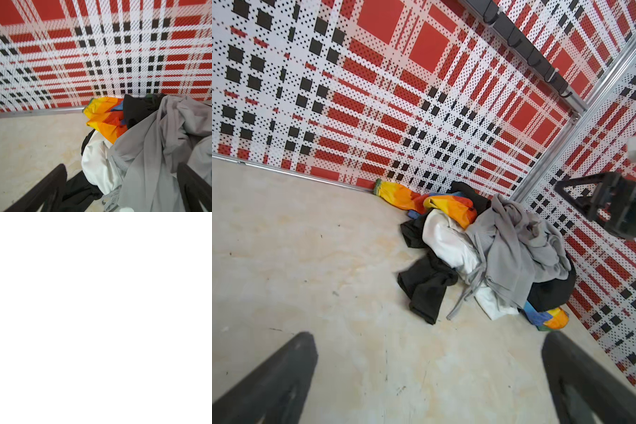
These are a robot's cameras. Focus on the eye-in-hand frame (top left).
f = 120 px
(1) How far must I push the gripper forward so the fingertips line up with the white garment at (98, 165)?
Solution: 0.13m
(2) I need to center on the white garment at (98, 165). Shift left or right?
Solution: left
